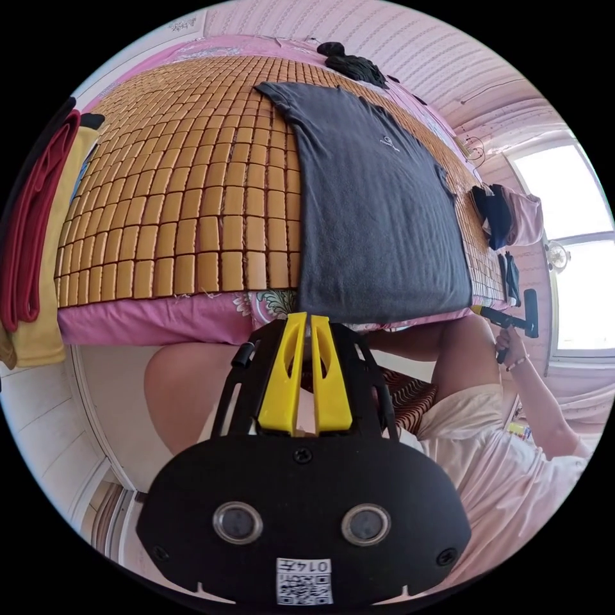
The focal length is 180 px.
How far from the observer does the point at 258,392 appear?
6.9cm

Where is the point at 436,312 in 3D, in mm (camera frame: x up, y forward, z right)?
(0, 284, 233)

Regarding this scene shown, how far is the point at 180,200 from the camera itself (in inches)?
5.15

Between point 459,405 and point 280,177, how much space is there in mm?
445

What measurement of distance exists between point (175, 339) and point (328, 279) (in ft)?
0.550

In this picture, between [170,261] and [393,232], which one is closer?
[170,261]

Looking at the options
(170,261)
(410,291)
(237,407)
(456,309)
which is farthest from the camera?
(456,309)

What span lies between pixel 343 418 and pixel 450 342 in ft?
1.507

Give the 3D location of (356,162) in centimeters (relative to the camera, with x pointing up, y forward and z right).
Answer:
(22.6, 20.9, 7.0)

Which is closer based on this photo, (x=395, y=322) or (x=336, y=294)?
(x=336, y=294)

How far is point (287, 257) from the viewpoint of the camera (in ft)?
0.564

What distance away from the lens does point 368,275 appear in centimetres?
20.1

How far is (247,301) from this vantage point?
0.520 ft

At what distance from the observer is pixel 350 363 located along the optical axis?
0.274 ft

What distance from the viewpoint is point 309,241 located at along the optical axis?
174 mm

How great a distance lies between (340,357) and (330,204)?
179 mm

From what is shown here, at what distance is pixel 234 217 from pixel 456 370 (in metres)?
0.470

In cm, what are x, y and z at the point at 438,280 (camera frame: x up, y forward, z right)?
(5.6, 26.3, 22.2)

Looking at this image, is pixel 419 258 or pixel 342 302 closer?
pixel 342 302

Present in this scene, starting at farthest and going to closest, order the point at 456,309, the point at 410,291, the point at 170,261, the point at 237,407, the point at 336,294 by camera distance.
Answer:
the point at 456,309 > the point at 410,291 > the point at 336,294 > the point at 170,261 > the point at 237,407

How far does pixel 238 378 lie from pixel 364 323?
0.177 m

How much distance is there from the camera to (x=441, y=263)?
271mm

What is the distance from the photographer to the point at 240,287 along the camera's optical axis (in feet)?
0.491
